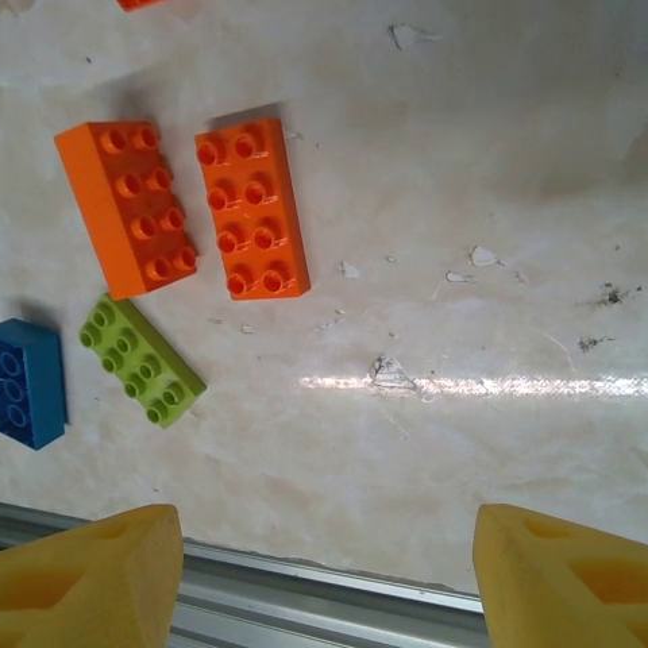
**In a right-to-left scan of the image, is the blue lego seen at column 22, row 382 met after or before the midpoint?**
After.

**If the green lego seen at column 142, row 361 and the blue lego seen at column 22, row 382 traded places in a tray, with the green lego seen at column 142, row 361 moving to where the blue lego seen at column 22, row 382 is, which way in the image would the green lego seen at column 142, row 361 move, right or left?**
Left.

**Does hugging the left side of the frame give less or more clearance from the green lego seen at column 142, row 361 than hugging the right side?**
Less.

